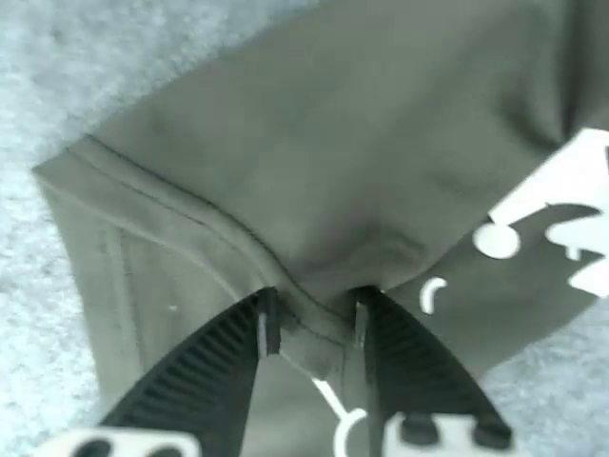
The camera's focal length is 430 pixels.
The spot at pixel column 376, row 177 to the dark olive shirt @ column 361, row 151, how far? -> 0.9 cm
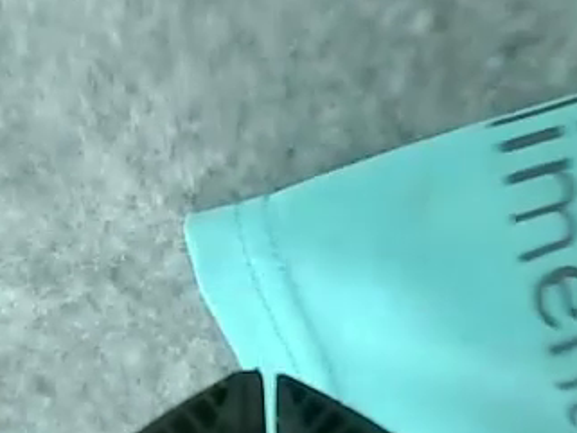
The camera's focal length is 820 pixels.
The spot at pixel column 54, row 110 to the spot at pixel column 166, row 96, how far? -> 2.2 cm
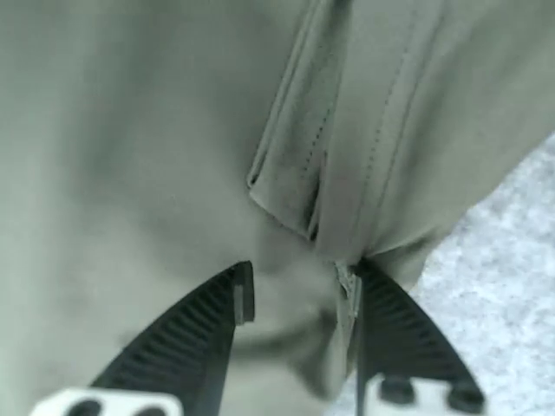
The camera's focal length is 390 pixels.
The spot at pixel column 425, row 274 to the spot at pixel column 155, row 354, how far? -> 8.5 cm
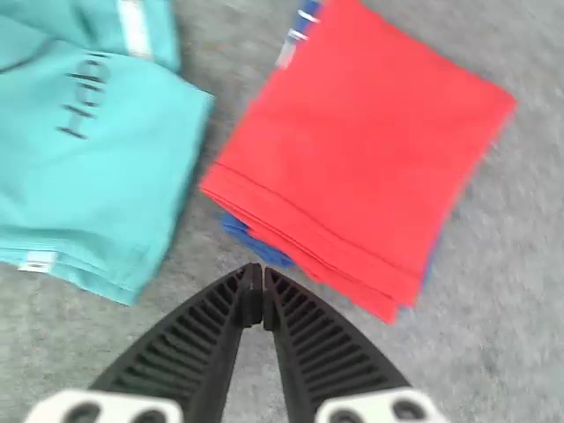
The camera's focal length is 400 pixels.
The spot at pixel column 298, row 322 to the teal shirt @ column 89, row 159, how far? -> 19.7 cm
